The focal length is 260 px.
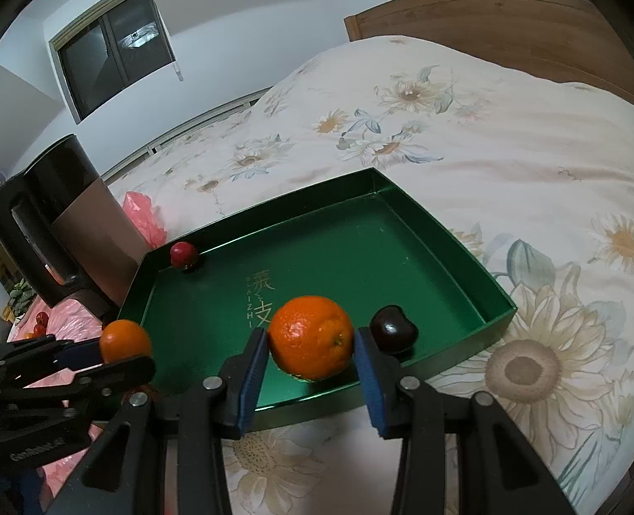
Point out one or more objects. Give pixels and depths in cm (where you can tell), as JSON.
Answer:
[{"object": "floral bedspread", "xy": [463, 125], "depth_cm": 33.6}, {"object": "wooden headboard", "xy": [505, 25]}]

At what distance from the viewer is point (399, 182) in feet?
0.947

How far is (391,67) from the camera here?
49.0 cm

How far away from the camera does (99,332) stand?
0.785 ft

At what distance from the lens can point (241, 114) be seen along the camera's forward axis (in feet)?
3.641

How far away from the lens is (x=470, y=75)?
0.370 m

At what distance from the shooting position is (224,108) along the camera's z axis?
1.615 meters

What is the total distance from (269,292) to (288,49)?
205.6cm

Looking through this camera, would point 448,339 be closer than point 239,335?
Yes

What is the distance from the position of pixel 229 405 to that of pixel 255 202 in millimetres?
297

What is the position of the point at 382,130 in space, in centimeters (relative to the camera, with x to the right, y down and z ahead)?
(11.9, -23.1, 41.6)

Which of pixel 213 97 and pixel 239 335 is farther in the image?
pixel 213 97

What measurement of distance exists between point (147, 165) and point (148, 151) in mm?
793

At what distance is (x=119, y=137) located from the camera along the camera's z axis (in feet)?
4.513

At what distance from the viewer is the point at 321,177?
13.25 inches

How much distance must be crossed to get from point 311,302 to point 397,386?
0.060 meters

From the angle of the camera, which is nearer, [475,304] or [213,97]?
[475,304]

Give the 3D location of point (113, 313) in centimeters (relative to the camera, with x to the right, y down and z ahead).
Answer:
(-25.5, 6.8, 24.2)
